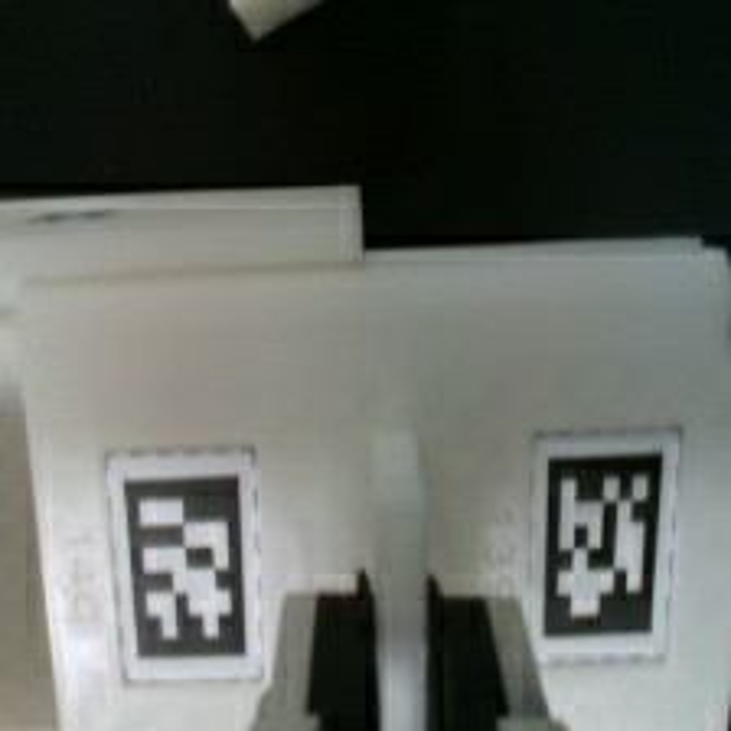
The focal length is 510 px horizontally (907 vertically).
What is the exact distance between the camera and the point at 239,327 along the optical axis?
0.087 meters

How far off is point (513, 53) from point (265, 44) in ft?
0.226

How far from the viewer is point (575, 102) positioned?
0.147m

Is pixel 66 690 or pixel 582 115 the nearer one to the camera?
pixel 66 690

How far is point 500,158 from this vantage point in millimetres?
148

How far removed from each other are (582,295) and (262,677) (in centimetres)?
6.8

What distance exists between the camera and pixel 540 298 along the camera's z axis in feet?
0.287

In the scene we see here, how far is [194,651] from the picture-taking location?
9.3 centimetres

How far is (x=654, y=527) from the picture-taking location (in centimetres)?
9.3

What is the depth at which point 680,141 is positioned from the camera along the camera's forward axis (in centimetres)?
14.9

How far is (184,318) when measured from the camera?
0.283ft

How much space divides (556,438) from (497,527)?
1.3cm

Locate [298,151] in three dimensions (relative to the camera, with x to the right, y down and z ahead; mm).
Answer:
(-20, -33, 146)

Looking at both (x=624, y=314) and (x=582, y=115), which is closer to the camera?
(x=624, y=314)

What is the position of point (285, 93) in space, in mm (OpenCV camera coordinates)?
(-24, -42, 144)

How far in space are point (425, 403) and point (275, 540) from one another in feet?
0.097

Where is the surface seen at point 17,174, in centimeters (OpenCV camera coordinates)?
(-9.8, -2.9, 14.4)

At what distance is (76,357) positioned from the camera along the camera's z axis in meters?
0.087

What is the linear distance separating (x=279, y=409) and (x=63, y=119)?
0.098 metres

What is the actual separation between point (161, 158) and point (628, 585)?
129 millimetres
